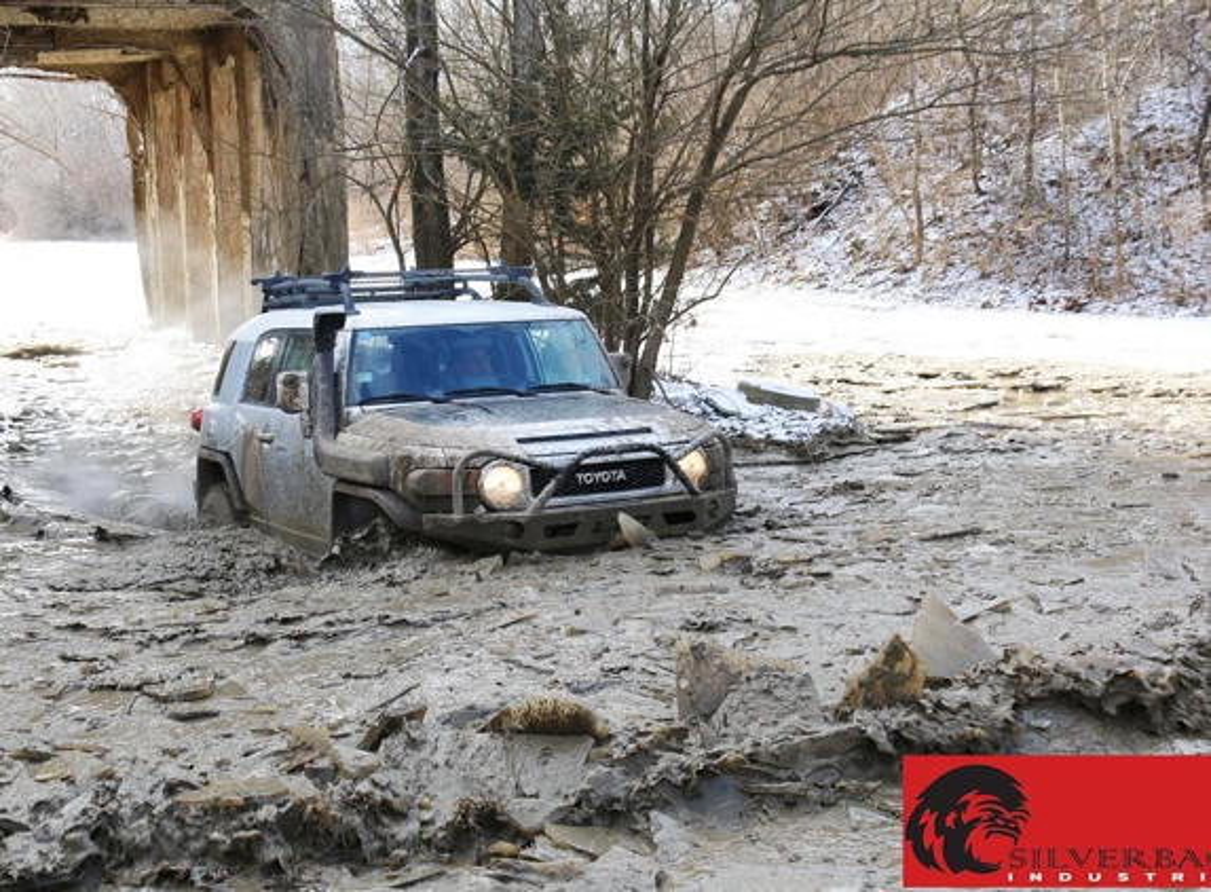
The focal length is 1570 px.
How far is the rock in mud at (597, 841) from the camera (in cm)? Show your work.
Opposite edges: (547, 838), (648, 845)
Physical span: about 30.3 cm
Span in pixels = sqrt((648 - 547)^2 + (845 - 838)^2) = 101 px
Depth = focal length * physical span / span in pixels = 1570 * 30.3 / 101 = 471.0 cm
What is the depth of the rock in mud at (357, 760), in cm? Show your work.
Opposite edges: (328, 754), (378, 767)
Physical span: about 16.9 cm
Span in pixels = sqrt((378 - 328)^2 + (767 - 754)^2) = 52 px
Depth = focal length * physical span / span in pixels = 1570 * 16.9 / 52 = 510.2 cm
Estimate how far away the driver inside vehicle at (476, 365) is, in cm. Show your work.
Opposite edges: (469, 336), (469, 388)
Physical span: about 30.7 cm
Span in pixels = 388 - 336 = 52 px
Depth = focal length * physical span / span in pixels = 1570 * 30.7 / 52 = 926.9 cm
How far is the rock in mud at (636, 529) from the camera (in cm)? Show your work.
Opposite edges: (617, 516), (657, 545)
Physical span: about 26.5 cm
Span in pixels = sqrt((657 - 617)^2 + (545 - 516)^2) = 49 px
Depth = focal length * physical span / span in pixels = 1570 * 26.5 / 49 = 849.1 cm
